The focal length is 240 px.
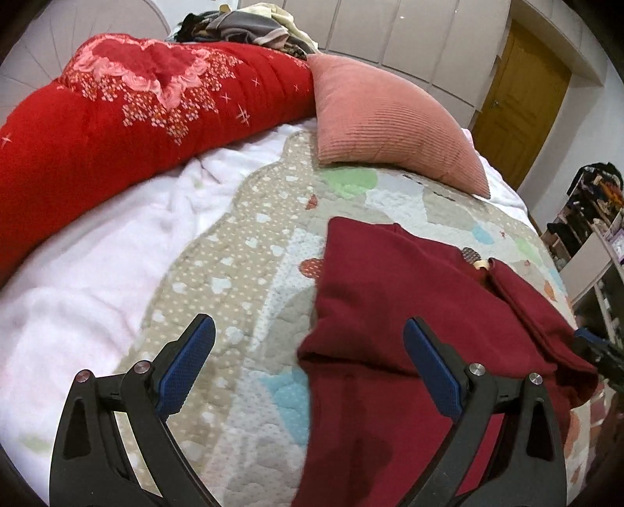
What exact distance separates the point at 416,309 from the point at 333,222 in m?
0.12

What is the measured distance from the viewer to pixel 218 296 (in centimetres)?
19.1

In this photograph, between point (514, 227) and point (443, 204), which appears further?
point (514, 227)

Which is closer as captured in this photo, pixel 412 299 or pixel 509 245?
pixel 412 299

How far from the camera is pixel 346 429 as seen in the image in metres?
0.13

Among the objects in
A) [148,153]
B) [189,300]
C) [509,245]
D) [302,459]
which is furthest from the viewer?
[509,245]

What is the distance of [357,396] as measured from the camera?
0.489ft

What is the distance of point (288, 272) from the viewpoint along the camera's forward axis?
22.7 centimetres

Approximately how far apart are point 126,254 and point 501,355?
407 millimetres

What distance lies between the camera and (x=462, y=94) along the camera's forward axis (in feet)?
4.25

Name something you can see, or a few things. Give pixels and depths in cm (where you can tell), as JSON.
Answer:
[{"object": "dark red garment", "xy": [390, 312], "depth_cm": 17.6}, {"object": "wooden door", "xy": [518, 97]}, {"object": "patterned quilt", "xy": [242, 273], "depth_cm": 21.3}, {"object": "pink ribbed cushion", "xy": [390, 121], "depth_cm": 33.0}]

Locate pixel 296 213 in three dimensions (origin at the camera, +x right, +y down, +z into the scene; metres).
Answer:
(-0.014, -0.049, 0.285)

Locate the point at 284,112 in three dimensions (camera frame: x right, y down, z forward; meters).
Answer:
(-0.050, -0.297, 0.434)

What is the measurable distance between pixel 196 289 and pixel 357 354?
0.14m

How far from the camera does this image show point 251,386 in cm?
15.1

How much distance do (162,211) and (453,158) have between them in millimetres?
497

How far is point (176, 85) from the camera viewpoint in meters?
0.23

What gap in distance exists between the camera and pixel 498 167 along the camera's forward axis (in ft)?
6.77
